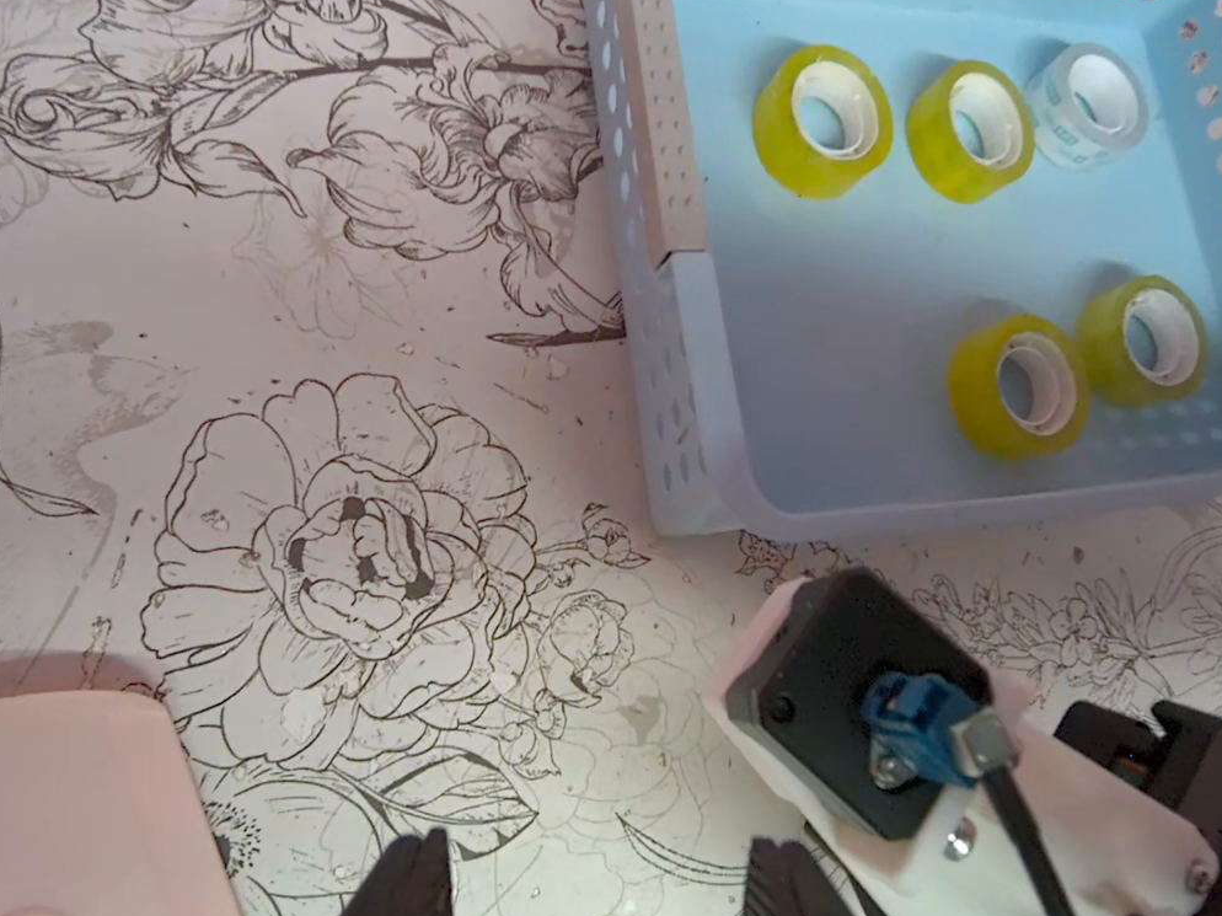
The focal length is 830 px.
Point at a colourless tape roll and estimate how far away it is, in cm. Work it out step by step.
Position in the image: (1089, 105)
Endpoints: (1056, 56), (1111, 158)
Apparent span = √((1111 − 1056)² + (158 − 56)²) = 116 px
Physical span ≈ 4.5 cm
Distance from the camera = focal length × physical span ÷ apparent span = 830 × 4.5 ÷ 116 = 32.2 cm
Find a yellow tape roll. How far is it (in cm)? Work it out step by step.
Position in the image: (827, 79)
Endpoints: (767, 167), (874, 77)
Apparent span = √((874 − 767)² + (167 − 77)²) = 140 px
Physical span ≈ 5.1 cm
Distance from the camera = focal length × physical span ÷ apparent span = 830 × 5.1 ÷ 140 = 30.2 cm
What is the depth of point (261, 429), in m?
0.24
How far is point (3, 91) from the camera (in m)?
0.24
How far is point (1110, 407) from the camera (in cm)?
32.2
